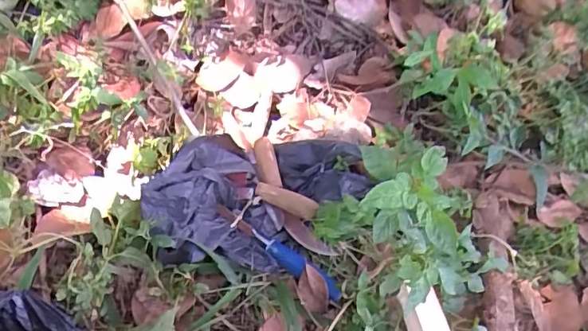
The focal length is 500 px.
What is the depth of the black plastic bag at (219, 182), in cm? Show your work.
Edge pixels: (142, 184), (363, 196)
Real span ≈ 28.2 cm
Span in pixels = sqrt((363 - 142)^2 + (196 - 184)^2) = 221 px
Distance = focal length * real span / span in pixels = 500 * 28.2 / 221 = 63.8 cm
